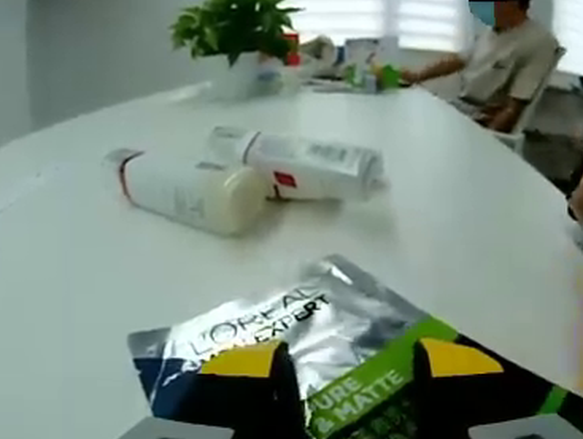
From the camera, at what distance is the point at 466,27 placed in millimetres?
1812

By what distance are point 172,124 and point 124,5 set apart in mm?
2428

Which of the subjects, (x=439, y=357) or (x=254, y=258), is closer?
(x=439, y=357)

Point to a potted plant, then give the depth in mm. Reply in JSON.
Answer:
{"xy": [237, 31], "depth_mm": 782}

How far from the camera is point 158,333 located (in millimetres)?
139

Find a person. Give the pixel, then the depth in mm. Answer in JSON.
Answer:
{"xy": [496, 51], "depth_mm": 852}

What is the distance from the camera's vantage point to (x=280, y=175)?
0.705 feet

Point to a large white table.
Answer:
(11, 266)

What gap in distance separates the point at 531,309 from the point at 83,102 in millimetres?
3273

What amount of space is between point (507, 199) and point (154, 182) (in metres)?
0.280

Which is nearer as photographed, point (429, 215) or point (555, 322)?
point (555, 322)

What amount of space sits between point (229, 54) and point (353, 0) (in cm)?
167.3

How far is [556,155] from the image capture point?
1.813 m

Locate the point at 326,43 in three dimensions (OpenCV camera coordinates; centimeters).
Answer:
(14.3, -81.6, 141.8)

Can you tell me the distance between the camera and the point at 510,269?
0.525ft

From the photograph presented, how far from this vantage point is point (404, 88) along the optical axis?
3.425 feet

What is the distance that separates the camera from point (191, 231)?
0.226m

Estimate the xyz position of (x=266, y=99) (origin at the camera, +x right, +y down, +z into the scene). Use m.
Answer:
(-0.071, -0.302, 0.820)

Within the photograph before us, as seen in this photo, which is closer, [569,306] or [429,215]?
[569,306]

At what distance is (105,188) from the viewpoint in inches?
12.17
